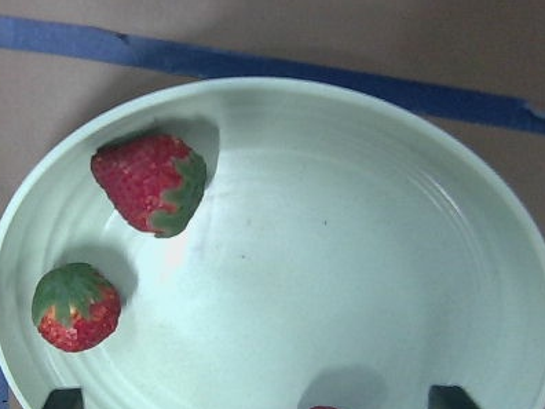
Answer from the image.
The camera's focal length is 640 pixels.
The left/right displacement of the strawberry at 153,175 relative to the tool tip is 0.03 m to the left.
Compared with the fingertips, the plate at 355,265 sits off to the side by 0.04 m to the right.
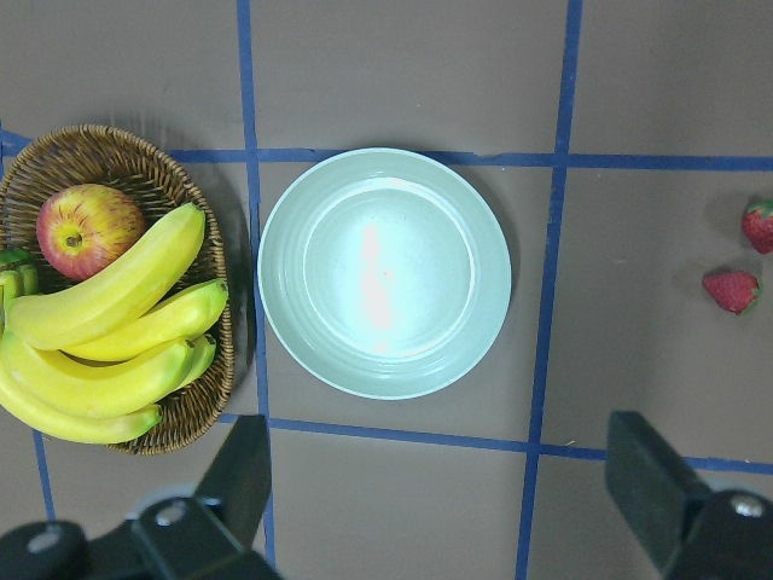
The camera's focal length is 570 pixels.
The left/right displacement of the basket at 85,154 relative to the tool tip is 0.27 m to the left.
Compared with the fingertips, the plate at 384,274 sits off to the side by 0.03 m to the left.
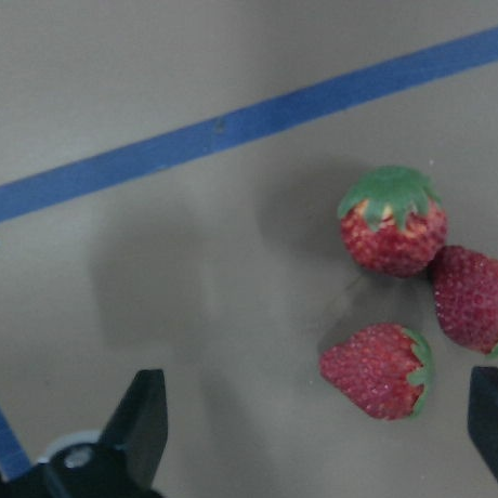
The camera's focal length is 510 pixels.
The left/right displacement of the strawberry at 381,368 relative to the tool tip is 0.02 m to the right.
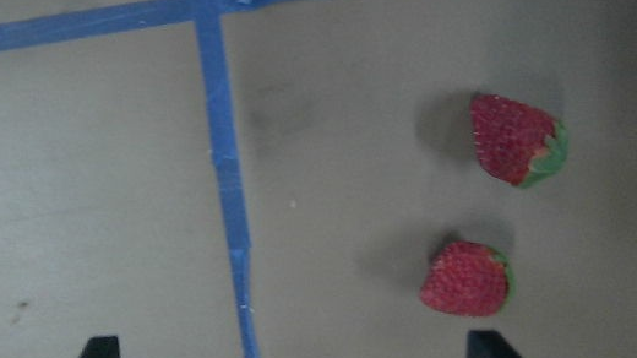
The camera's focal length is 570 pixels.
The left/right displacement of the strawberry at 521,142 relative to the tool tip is 0.09 m to the right.
